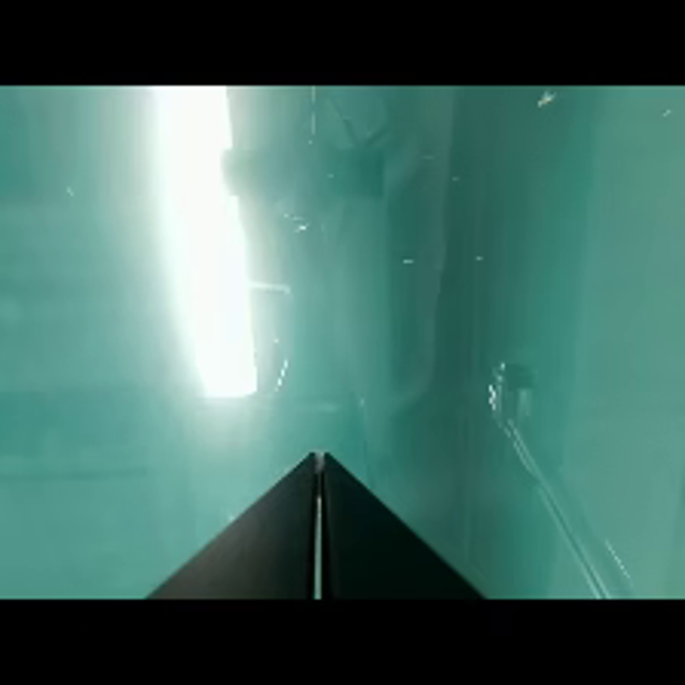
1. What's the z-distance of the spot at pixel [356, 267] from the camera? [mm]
around 362 mm
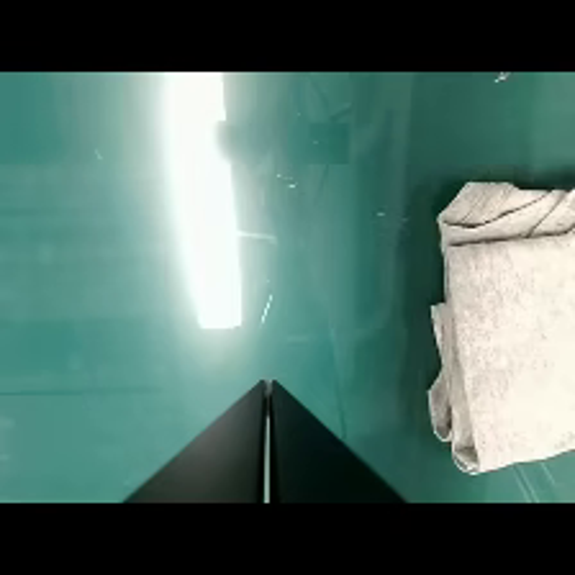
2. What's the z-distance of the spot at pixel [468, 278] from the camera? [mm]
around 348 mm
